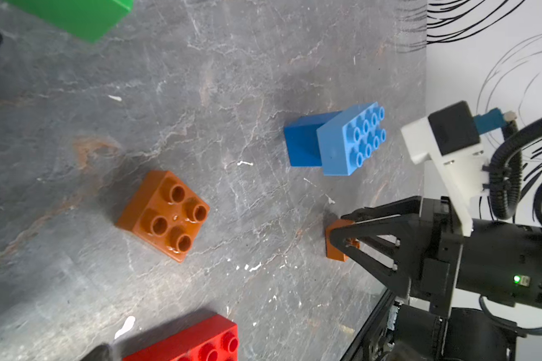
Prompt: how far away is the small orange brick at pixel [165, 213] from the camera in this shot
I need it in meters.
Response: About 0.132m.

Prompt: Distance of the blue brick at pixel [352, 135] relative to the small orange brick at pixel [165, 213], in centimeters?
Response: About 12.6cm.

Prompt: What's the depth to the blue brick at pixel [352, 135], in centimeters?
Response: About 18.2cm.

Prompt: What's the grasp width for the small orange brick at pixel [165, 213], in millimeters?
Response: About 35mm.

